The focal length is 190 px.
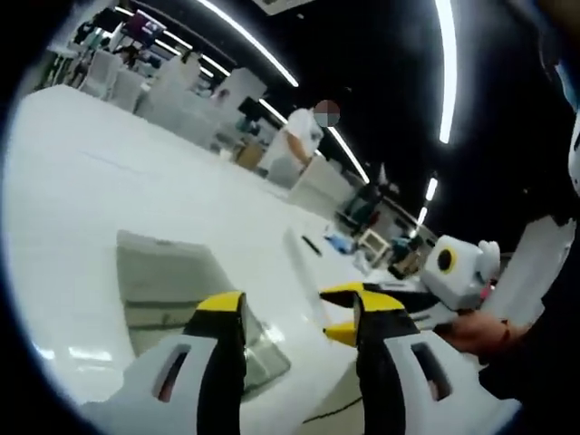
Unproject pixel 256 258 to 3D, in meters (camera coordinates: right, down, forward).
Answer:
(-0.099, 0.113, 0.440)

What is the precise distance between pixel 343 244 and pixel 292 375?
0.946 metres

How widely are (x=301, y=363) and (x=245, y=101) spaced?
13.659ft

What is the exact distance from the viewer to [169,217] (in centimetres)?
33.4

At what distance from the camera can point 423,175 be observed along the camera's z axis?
3.975 meters

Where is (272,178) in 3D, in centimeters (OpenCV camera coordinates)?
(-21.3, -26.7, 159.1)

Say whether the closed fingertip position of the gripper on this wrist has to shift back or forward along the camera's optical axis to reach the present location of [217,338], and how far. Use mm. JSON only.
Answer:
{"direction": "back", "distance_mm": 62}

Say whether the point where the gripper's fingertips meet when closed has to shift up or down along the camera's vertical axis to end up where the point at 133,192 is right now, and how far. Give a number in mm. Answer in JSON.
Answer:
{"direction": "up", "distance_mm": 89}

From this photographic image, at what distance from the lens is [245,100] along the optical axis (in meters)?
3.375

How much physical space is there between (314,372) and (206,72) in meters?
5.680

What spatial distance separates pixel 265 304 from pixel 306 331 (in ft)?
0.314

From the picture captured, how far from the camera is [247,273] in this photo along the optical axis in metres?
0.372

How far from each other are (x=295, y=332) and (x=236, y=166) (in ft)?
3.671

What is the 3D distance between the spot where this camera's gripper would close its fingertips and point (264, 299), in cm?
24.6

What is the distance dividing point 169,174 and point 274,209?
0.523 metres

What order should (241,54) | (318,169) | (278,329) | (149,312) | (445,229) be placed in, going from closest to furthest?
(149,312), (278,329), (318,169), (241,54), (445,229)

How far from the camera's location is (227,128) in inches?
103.75

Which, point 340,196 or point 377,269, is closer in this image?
point 377,269

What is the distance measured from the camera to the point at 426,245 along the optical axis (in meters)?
4.687

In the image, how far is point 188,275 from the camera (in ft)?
0.754

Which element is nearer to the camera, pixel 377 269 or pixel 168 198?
pixel 168 198

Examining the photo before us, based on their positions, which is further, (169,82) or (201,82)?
(201,82)

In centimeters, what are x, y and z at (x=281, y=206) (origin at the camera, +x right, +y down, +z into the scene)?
(-8.9, -2.6, 104.7)

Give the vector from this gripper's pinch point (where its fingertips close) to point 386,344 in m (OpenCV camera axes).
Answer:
(0.035, -0.001, -0.071)

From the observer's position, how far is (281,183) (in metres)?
1.639

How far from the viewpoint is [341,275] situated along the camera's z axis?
0.709m

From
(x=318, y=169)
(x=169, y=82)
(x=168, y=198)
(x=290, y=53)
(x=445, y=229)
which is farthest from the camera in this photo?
(x=445, y=229)
